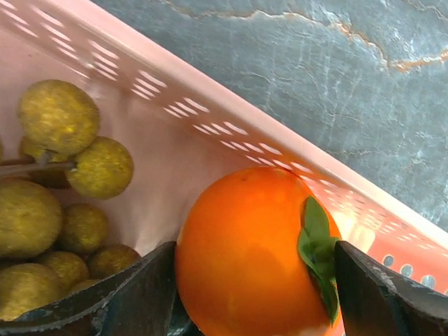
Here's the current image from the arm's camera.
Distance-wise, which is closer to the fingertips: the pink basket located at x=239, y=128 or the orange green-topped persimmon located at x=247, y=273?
the orange green-topped persimmon

